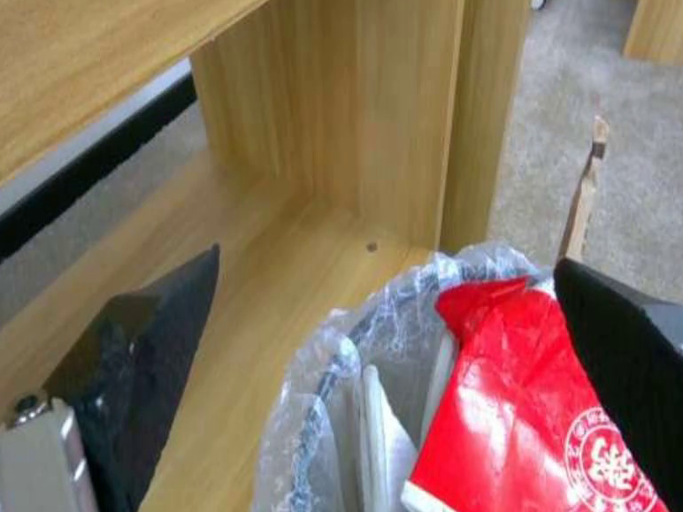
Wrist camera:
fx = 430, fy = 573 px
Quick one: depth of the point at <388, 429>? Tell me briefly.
The point at <388, 429> sits 21.8 centimeters from the camera.
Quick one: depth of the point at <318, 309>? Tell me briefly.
The point at <318, 309> sits 48.0 centimeters from the camera.
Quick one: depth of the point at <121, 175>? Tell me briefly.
The point at <121, 175> sits 84.8 centimeters from the camera.
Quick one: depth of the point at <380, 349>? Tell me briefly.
The point at <380, 349> sits 26.1 centimeters from the camera.
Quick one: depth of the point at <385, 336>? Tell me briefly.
The point at <385, 336> sits 26.1 centimeters from the camera.
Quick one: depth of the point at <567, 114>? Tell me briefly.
The point at <567, 114> sits 91.7 centimeters from the camera.
